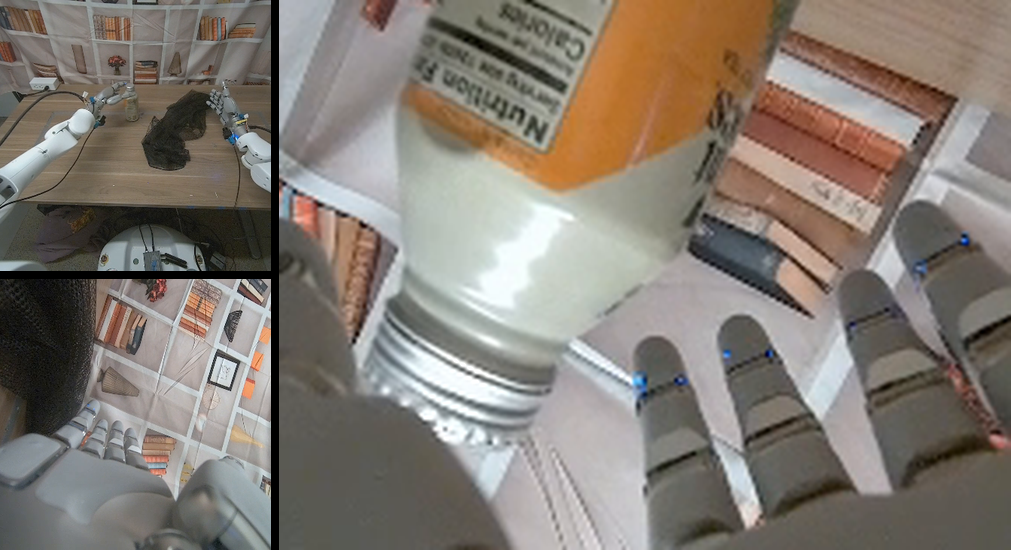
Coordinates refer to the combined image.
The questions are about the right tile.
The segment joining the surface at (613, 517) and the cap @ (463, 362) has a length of 0.37 m.
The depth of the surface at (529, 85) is 0.13 m.
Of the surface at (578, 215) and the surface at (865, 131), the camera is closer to the surface at (578, 215).
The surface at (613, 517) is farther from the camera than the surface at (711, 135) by 0.34 m.
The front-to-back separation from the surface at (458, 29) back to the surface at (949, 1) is 0.18 m.
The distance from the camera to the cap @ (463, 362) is 0.15 m.
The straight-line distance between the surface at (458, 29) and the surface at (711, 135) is 0.05 m.
